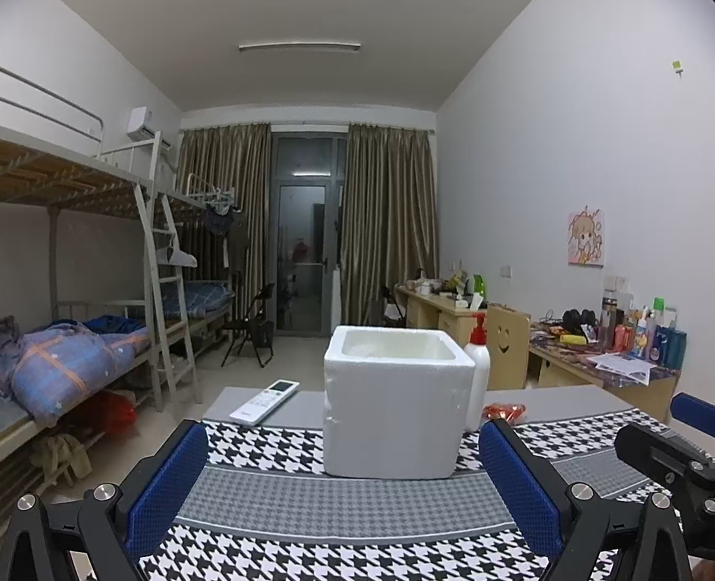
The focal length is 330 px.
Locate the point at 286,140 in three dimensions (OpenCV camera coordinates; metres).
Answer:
(-0.904, -2.000, 3.939)

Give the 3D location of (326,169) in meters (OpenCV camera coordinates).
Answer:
(-0.385, -1.568, 4.026)

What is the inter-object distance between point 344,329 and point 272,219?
3.734m

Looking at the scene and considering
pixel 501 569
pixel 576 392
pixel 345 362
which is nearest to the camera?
pixel 501 569

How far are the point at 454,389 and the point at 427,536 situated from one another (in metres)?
0.166

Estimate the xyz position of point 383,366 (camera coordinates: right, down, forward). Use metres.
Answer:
(0.029, 0.081, 0.346)

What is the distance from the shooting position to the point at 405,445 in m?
0.355

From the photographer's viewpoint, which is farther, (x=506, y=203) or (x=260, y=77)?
(x=260, y=77)

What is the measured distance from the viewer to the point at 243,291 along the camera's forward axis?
12.455 ft

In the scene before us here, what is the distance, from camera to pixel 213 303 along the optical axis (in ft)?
10.314

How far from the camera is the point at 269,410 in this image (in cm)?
51.1

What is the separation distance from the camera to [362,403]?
0.351 metres

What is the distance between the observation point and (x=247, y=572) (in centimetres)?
19.6

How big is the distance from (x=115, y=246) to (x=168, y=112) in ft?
6.489

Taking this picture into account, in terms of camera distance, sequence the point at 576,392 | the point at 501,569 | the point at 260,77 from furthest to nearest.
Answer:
the point at 260,77
the point at 576,392
the point at 501,569

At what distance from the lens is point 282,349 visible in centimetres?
351.0

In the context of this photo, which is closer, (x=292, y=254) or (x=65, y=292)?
(x=65, y=292)

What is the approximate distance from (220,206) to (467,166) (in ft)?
8.097

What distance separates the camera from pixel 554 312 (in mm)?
1753

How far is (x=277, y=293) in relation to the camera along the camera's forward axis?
4090 millimetres

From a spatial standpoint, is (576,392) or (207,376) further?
(207,376)

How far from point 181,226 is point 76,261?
1826mm

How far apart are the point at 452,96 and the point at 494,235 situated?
1.999 meters
